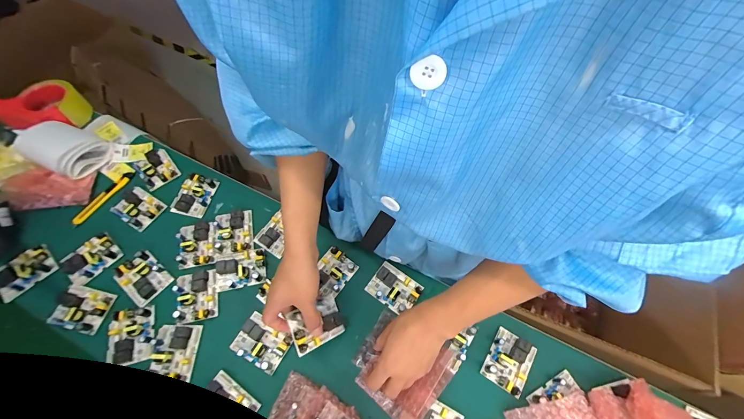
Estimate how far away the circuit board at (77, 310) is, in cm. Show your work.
Edge pixels: (46, 323), (117, 296)
Actual span ≈ 11.8 cm
Span in pixels = √((117 − 46)² + (323 − 296)²) = 76 px
Focal length ≈ 320 px
Distance from the camera = focal length × actual span ÷ span in pixels = 320 × 11.8 ÷ 76 = 49.7 cm
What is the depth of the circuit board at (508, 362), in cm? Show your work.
Edge pixels: (519, 337), (498, 386)
Actual span ≈ 8.1 cm
Span in pixels = √((519 − 498)² + (386 − 337)²) = 53 px
Distance from the camera = focal length × actual span ÷ span in pixels = 320 × 8.1 ÷ 53 = 48.9 cm
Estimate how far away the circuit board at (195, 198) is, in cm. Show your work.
Edge pixels: (203, 175), (183, 215)
Actual span ≈ 8.4 cm
Span in pixels = √((203 − 183)² + (215 − 175)²) = 45 px
Distance from the camera = focal length × actual span ÷ span in pixels = 320 × 8.4 ÷ 45 = 59.7 cm
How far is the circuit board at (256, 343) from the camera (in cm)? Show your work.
Edge pixels: (241, 327), (285, 355)
Actual span ≈ 7.9 cm
Span in pixels = √((285 − 241)² + (355 − 327)²) = 52 px
Distance from the camera = focal length × actual span ÷ span in pixels = 320 × 7.9 ÷ 52 = 48.6 cm
